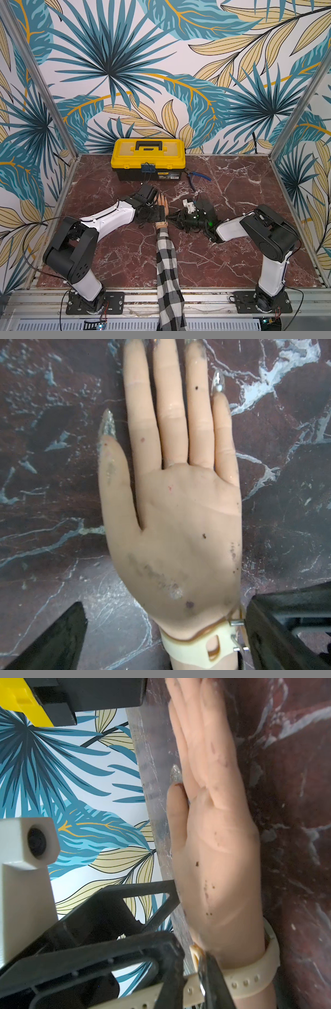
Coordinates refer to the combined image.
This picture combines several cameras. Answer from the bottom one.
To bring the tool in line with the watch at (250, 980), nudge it right.
